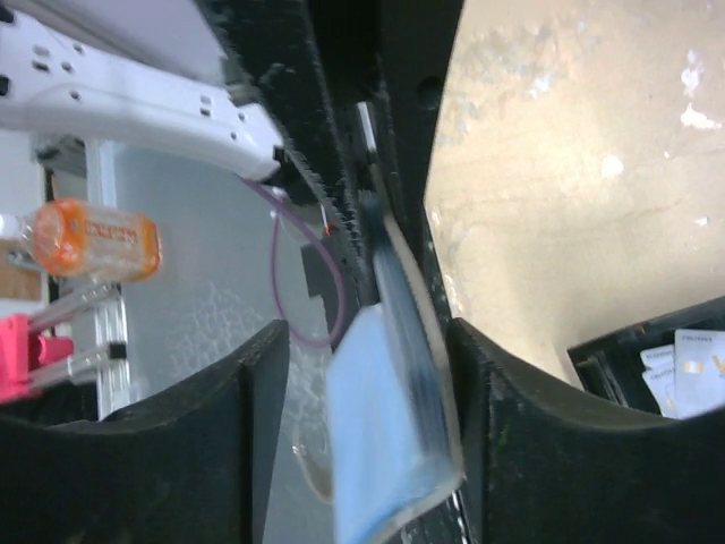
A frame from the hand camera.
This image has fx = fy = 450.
the holder at (x=391, y=442) camera depth (meters): 0.17
the spot at pixel (x=229, y=452) distance from lens (meters): 0.09
the spot at pixel (x=410, y=116) distance to camera (meters): 0.12
farther of the spot at pixel (x=613, y=155) and the spot at pixel (x=411, y=40): spot at pixel (x=613, y=155)
the spot at pixel (x=253, y=491) depth (meters): 0.10
camera depth of the spot at pixel (x=338, y=461) (meters): 0.21
the spot at pixel (x=15, y=164) depth from viewpoint (meters): 2.40
the spot at pixel (x=410, y=116) to the spot at pixel (x=613, y=155) straight line (meters): 0.35
